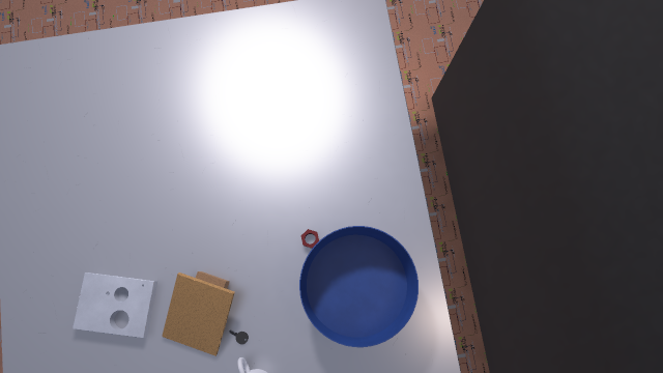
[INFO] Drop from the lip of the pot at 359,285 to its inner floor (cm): 9.9
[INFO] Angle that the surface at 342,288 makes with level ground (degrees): 0
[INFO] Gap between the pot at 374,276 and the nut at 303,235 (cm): 1.2
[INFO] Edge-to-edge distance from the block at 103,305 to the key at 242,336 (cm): 18.0
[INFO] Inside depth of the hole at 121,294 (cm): 2.2
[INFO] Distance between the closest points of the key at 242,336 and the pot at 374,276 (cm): 15.1
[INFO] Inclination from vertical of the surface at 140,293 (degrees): 90
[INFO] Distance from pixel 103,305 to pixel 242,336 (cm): 31.6
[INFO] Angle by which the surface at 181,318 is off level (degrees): 25
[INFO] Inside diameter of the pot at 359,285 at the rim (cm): 24.3
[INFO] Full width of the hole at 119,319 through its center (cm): 4.2
